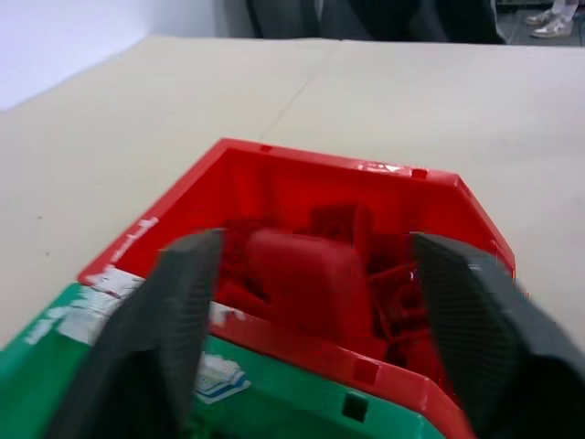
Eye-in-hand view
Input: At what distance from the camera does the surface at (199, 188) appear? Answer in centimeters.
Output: 20.4 cm
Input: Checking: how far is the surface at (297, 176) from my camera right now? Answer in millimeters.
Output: 213 mm
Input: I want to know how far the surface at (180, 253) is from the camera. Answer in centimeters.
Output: 8.2 cm
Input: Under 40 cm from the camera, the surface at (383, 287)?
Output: Yes
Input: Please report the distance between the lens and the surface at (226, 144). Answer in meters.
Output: 0.224 m
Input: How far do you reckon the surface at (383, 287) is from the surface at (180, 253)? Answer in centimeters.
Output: 12.1 cm
